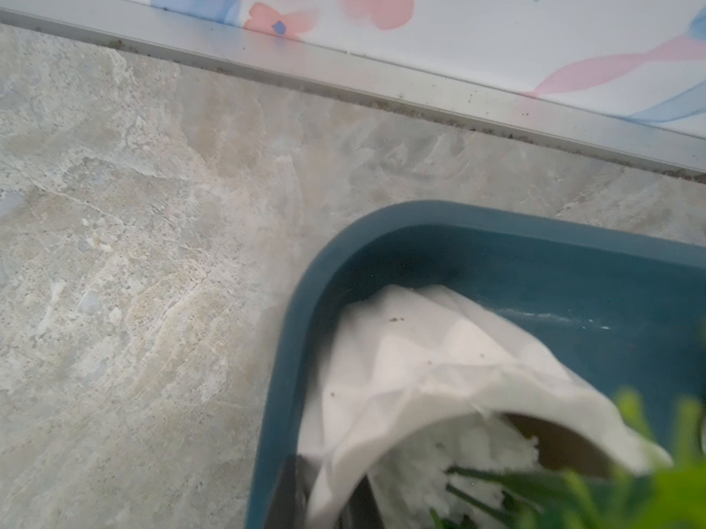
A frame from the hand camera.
Input: Find the distance between the spot at x=615, y=208 and the camera. Use inches. Roughly is fine.
Output: 9 in
Input: Depth reading at the spot at x=142, y=499? Use inches. Roughly is fine.
Output: 6 in
Input: Who's closer to the camera, the spot at x=226, y=131 or the spot at x=283, y=521?
Output: the spot at x=283, y=521
Input: What's the camera depth reading for the spot at x=464, y=124? Use inches. Roughly is fine.
Output: 9 in
Input: 20 in: is the spot at x=612, y=104 farther than that from the camera? Answer yes or no.
Output: no
Input: Now find how far the spot at x=142, y=499 is from the spot at x=226, y=131. Use inches. Roughly is fine.
Output: 7 in
